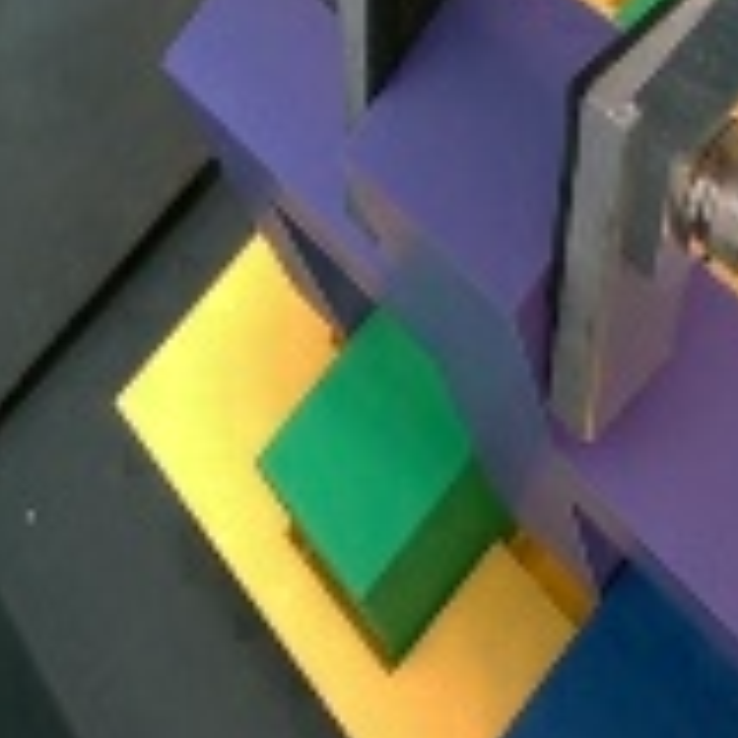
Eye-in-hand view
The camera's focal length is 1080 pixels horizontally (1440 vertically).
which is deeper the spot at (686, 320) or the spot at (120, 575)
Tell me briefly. The spot at (120, 575) lies farther out.
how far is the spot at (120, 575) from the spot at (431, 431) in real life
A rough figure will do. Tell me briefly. I'd say 14 centimeters.
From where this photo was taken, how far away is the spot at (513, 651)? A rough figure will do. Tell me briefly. That's 23 centimeters.
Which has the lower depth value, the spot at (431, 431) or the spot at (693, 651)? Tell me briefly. It's the spot at (693, 651).
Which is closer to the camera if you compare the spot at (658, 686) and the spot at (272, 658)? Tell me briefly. The spot at (658, 686).
